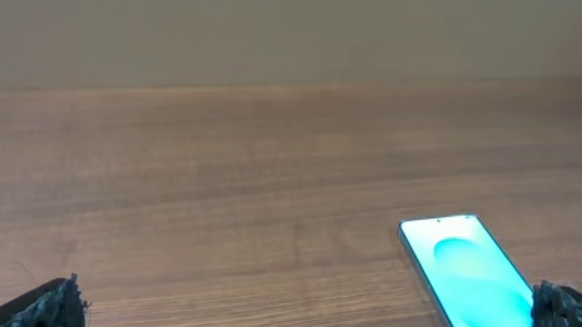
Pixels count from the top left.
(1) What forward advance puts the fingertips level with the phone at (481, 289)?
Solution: The phone at (481, 289) is 7.0 inches ahead.
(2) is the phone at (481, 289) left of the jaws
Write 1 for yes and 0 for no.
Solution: 0
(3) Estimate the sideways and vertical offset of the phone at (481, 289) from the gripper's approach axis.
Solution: Move the gripper 4.4 inches right and 6.5 inches down.
